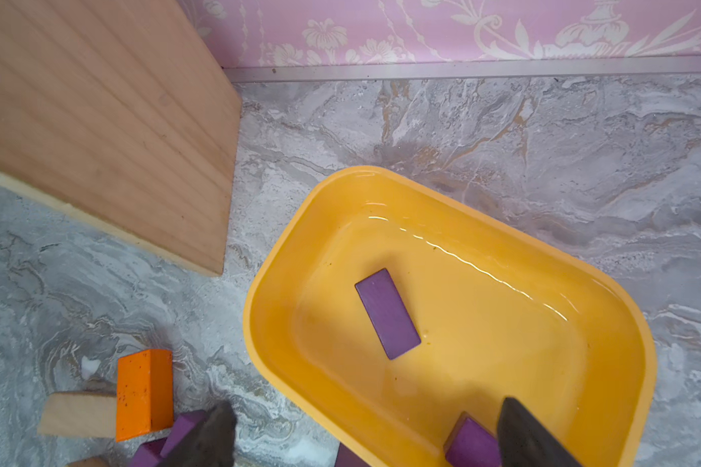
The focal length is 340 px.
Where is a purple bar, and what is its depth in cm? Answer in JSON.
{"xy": [382, 302], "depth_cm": 27.5}
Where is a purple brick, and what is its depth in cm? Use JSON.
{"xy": [153, 447], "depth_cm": 26.2}
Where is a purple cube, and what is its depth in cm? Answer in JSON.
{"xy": [473, 455], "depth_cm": 22.0}
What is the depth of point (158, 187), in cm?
25.4
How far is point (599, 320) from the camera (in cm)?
23.3
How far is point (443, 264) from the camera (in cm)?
29.3
